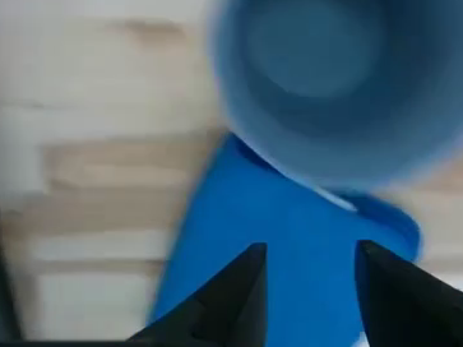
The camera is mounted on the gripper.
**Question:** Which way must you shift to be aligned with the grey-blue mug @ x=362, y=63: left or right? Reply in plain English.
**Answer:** With respect to the fingers, the grey-blue mug @ x=362, y=63 is located on the right.

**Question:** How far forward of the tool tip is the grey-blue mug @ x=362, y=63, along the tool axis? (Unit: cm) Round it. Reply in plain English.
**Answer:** Moving straight along its axis, the tool tip reaches the level of the grey-blue mug @ x=362, y=63 after 12 centimeters.

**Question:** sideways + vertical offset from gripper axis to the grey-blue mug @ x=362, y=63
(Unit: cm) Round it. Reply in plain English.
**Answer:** The alignment correction needed for the grey-blue mug @ x=362, y=63 in the end effector's frame is 4 centimeters to the right and 4 centimeters up.

